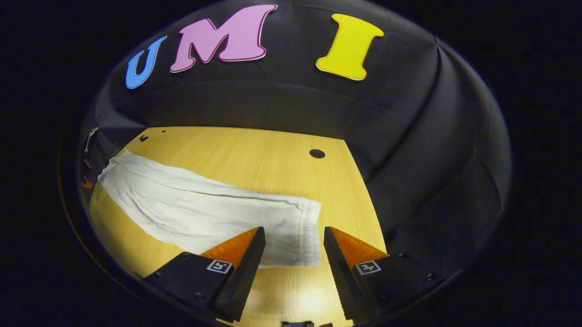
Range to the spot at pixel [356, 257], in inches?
3.1 in
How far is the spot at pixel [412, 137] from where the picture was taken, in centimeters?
45.4 cm
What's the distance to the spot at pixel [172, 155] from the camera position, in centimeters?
39.5 cm
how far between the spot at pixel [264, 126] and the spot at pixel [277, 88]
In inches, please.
7.5 in
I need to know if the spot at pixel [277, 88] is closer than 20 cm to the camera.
no
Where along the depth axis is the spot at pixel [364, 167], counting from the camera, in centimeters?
66.9 cm
